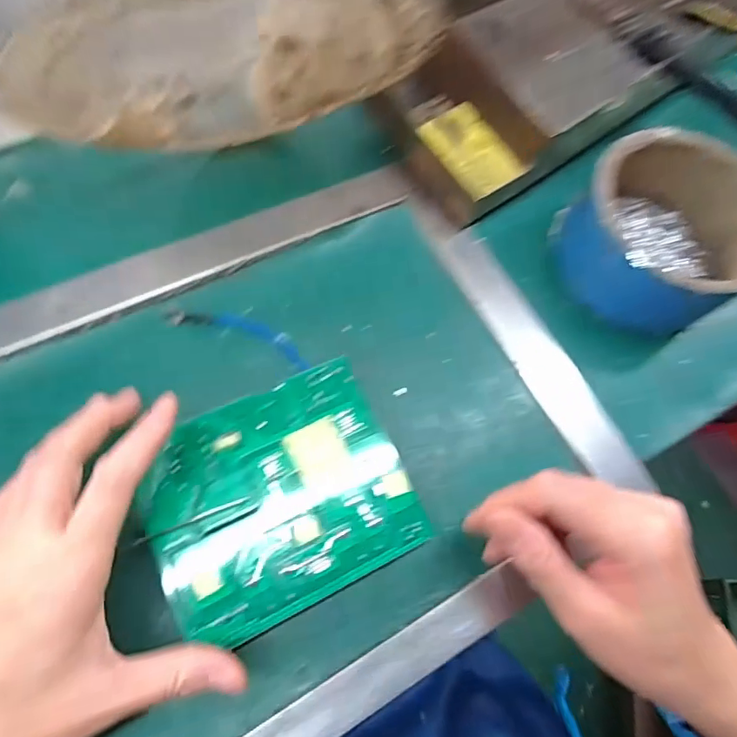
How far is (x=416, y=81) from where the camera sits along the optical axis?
1.229 ft

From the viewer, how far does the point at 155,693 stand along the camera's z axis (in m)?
0.195

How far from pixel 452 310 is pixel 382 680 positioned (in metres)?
0.221

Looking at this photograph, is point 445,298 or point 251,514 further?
point 445,298

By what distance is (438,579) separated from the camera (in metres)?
0.276

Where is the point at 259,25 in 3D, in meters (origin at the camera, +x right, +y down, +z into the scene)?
(-0.068, -0.216, 0.313)

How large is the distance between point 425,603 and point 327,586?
0.059 meters

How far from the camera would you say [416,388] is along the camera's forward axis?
1.033 ft

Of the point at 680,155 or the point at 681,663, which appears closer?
the point at 681,663

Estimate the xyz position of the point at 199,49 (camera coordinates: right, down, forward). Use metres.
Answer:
(-0.107, -0.203, 0.316)

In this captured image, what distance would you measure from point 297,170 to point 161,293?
145mm

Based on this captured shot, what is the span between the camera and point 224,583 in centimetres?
24.4

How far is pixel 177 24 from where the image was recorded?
0.998 feet

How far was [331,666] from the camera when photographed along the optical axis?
10.01 inches

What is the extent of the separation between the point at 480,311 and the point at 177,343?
0.650 ft

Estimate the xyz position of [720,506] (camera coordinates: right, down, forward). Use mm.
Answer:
(821, 324, 1145)

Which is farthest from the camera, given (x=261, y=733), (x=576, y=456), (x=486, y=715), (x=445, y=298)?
(x=486, y=715)

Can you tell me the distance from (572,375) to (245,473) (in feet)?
0.690

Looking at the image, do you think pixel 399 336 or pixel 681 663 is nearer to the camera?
pixel 681 663

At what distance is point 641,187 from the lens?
372mm

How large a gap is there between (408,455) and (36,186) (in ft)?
1.013

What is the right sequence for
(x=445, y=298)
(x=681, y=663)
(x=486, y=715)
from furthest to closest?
(x=486, y=715) → (x=445, y=298) → (x=681, y=663)

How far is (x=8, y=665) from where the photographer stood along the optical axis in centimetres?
17.7
